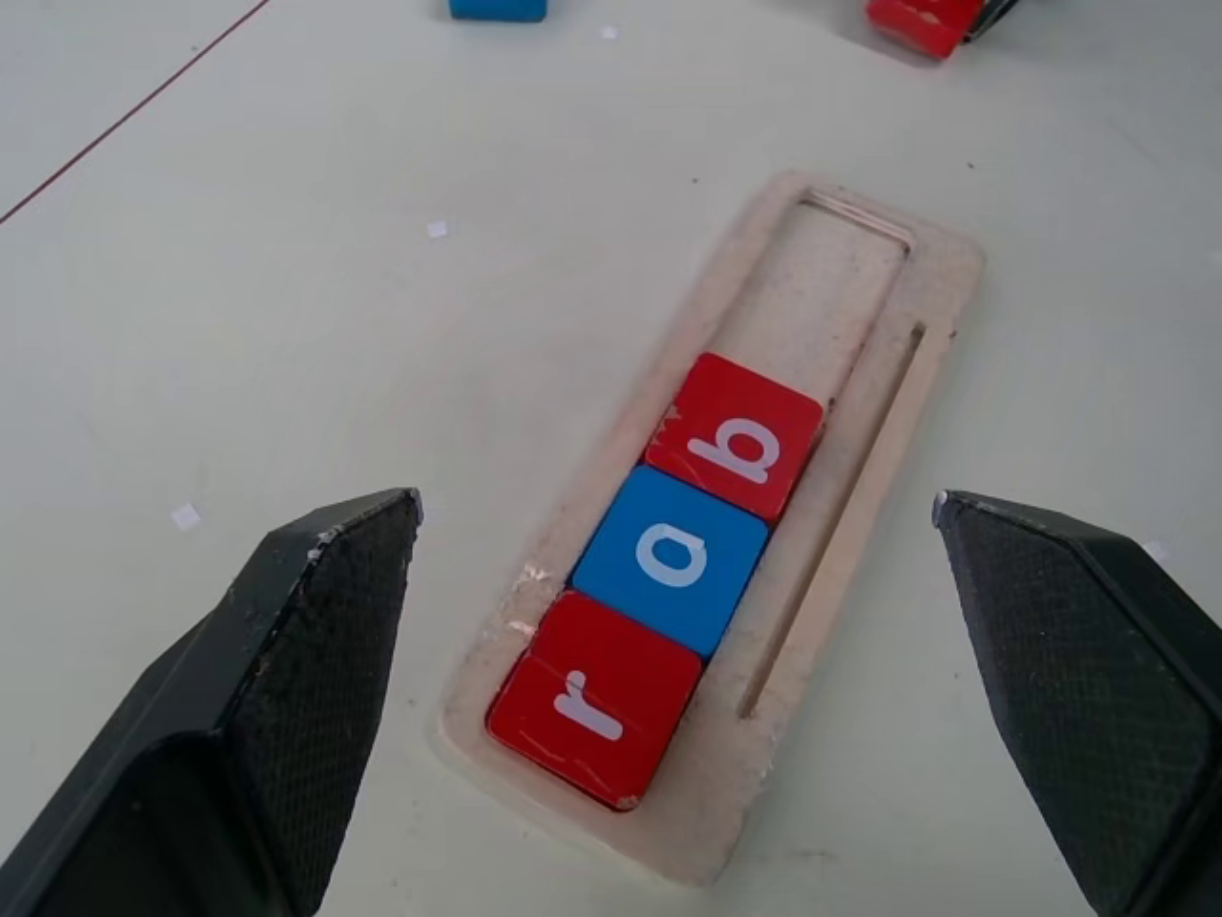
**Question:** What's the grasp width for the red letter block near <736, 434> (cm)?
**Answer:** 3.1 cm

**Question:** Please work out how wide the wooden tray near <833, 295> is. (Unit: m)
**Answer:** 0.059 m

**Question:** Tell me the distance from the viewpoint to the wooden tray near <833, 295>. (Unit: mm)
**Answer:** 184 mm

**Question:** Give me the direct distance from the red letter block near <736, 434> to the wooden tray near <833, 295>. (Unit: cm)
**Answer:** 5.1 cm

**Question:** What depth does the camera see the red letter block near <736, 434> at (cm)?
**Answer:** 16.0 cm

